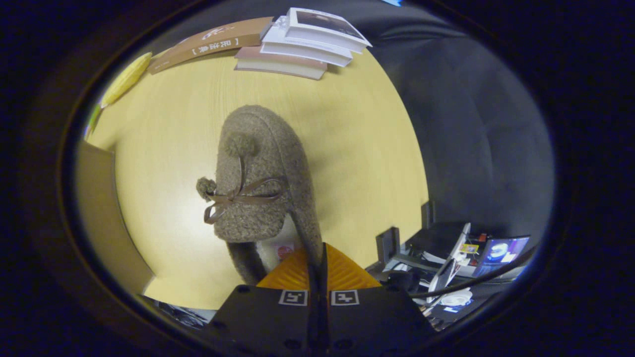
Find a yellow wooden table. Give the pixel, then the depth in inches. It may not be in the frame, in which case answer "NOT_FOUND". [362, 148], 10.8 in
